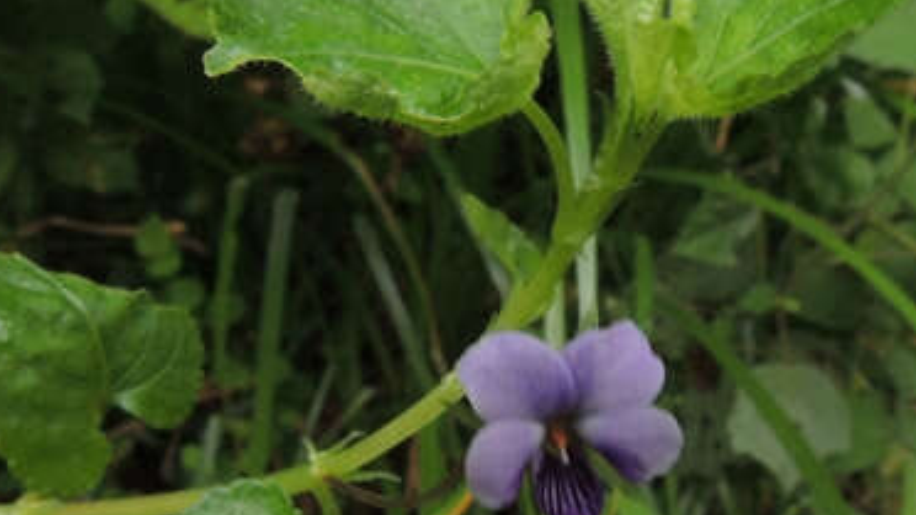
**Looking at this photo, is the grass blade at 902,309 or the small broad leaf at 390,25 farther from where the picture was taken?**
The grass blade.

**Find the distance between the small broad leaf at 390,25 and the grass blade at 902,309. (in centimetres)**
9.8 cm.

